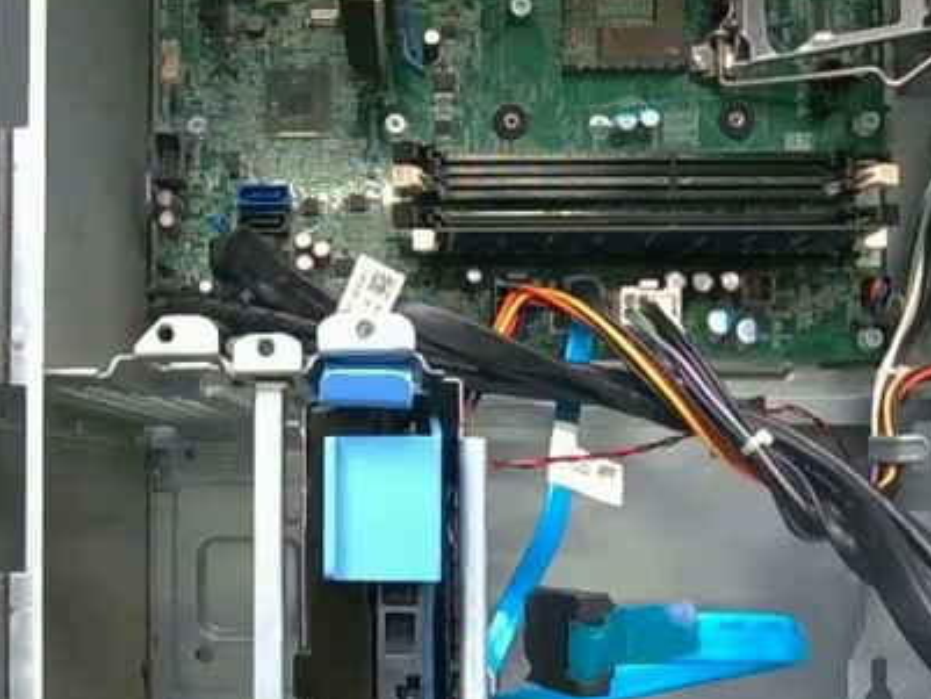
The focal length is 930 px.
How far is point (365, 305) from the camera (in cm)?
24.1
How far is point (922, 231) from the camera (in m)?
0.30
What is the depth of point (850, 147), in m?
0.31
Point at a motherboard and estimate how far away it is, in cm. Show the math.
Position in the image: (465, 94)
Edges: (156, 133), (885, 133)
Size in pixels = 885 - 156 = 729 px
Physical size ≈ 24.4 cm
Distance from the camera = focal length · physical size / size in pixels = 930 · 24.4 / 729 = 31.1 cm
